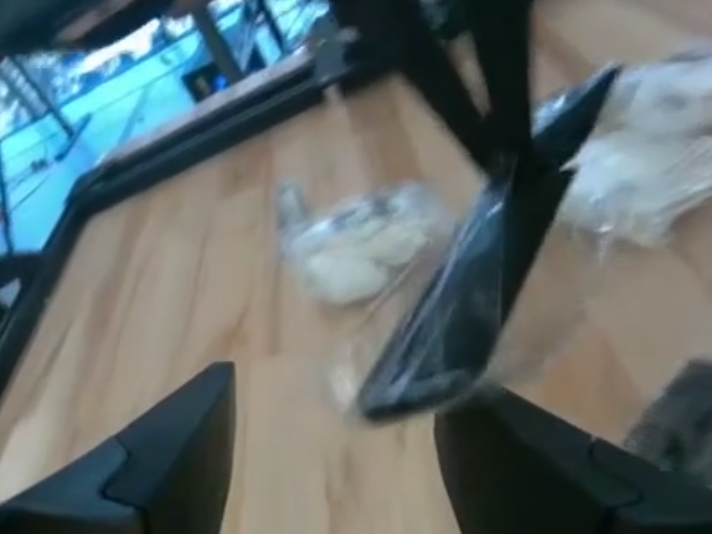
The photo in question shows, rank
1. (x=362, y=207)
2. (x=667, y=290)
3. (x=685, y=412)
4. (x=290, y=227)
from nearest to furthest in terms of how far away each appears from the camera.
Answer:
(x=685, y=412) → (x=667, y=290) → (x=362, y=207) → (x=290, y=227)

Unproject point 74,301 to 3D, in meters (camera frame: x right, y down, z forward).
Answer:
(-0.249, 0.030, 0.489)

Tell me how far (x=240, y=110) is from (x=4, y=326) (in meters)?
0.327

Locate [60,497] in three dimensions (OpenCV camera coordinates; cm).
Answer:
(-2.9, 2.3, 5.4)

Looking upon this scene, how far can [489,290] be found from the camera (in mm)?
106

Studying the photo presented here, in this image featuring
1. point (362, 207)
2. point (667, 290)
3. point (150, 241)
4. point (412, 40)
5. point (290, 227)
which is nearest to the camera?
point (412, 40)

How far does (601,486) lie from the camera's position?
65mm

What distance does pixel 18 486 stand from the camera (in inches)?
13.26

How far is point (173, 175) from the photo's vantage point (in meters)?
0.610

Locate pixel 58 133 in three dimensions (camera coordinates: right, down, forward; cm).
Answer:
(-225.8, -101.4, 420.4)

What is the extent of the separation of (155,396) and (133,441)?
30.3 centimetres

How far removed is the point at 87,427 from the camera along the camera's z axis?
0.354 m

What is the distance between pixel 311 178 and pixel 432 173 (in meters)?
0.110

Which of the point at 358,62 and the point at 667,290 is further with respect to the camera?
the point at 358,62

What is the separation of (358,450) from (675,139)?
0.213 meters

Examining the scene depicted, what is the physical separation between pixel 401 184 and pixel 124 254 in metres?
0.270

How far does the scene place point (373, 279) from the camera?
33.6 cm

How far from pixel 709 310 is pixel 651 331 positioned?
22 millimetres

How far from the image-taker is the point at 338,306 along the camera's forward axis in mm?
342

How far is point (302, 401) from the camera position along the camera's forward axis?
0.297m

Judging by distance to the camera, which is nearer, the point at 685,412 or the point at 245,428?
the point at 685,412

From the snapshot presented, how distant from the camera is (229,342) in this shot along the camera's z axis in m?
0.359
